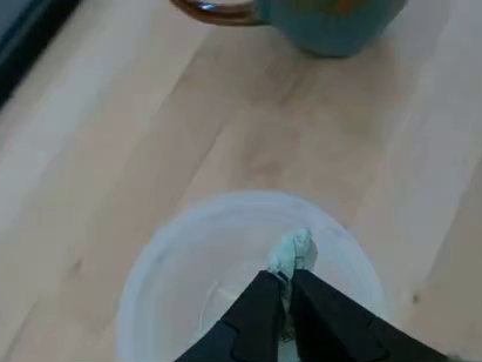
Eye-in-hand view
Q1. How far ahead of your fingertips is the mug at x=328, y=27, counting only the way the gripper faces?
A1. 116mm

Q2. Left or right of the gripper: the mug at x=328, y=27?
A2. right

